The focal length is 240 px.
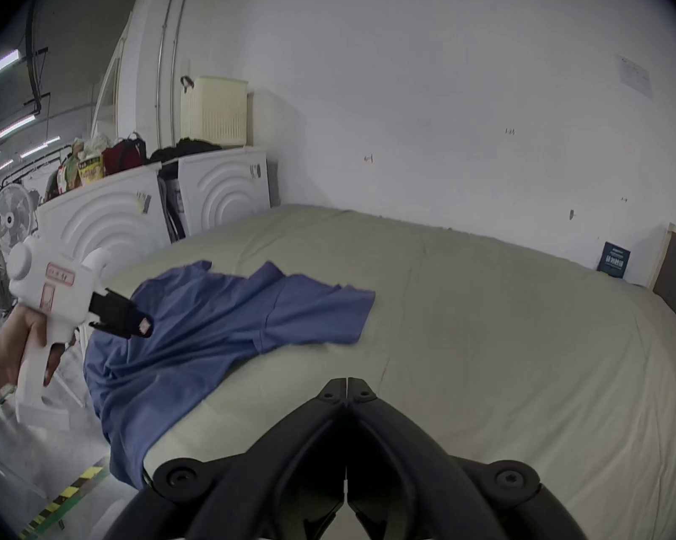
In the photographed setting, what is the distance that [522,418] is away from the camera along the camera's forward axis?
0.684 feet

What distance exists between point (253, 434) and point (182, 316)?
29.6 centimetres

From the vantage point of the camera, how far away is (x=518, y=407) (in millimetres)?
225

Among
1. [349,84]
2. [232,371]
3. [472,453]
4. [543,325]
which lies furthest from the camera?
[349,84]

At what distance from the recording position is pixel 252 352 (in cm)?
34.4

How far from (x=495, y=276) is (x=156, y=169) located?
1.28 meters

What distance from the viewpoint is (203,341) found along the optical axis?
1.174ft

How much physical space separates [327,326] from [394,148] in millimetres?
953

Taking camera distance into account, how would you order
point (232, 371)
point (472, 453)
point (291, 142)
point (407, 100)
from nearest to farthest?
point (472, 453)
point (232, 371)
point (407, 100)
point (291, 142)

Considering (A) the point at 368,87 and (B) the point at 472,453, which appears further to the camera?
(A) the point at 368,87

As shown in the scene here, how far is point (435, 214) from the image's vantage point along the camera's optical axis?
1.03 metres

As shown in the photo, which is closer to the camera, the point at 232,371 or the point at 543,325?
the point at 232,371

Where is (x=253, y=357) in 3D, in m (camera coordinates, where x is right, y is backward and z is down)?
(-0.132, -0.339, 0.134)

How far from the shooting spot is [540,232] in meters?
0.78

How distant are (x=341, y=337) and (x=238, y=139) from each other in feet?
4.82

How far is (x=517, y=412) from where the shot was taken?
0.22 metres

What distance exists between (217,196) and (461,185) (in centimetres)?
114.6

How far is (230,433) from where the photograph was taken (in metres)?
0.23

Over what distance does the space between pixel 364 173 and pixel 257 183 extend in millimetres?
604

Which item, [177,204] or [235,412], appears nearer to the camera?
[235,412]

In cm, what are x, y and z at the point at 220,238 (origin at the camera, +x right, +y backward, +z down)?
(-43.1, -81.3, -11.8)

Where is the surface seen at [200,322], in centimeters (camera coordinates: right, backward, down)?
(-25.9, -39.5, 9.6)

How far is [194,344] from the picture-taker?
0.35m
